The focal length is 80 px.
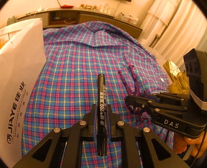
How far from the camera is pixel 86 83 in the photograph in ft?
0.604

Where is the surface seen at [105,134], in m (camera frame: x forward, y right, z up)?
(0.101, 0.003, -0.069)

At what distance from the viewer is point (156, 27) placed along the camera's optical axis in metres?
1.133

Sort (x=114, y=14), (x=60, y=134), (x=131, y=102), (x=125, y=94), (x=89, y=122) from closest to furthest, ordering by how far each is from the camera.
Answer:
(x=60, y=134)
(x=89, y=122)
(x=131, y=102)
(x=125, y=94)
(x=114, y=14)

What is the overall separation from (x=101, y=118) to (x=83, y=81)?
0.101 metres

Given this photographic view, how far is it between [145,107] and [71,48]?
247 mm

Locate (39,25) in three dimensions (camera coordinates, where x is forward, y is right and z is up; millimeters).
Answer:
(94, -118, 109)

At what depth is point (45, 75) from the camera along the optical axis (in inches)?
6.23

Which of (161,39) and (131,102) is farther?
(161,39)

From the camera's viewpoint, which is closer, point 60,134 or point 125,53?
point 60,134

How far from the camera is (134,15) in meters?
1.267

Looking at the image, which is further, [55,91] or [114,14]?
[114,14]

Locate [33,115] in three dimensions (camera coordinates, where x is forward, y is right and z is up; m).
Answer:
(0.106, -0.128, -0.058)

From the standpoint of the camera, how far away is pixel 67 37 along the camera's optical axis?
27.6 centimetres

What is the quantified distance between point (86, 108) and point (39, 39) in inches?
6.69

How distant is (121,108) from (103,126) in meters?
0.076

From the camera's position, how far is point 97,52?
26.1cm

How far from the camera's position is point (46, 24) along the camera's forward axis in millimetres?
844

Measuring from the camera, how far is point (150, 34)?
129.0 cm

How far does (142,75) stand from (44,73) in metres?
0.288

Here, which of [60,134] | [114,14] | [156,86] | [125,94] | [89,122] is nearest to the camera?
[60,134]

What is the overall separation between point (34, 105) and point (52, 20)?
1.501 meters

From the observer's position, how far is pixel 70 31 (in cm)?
27.0
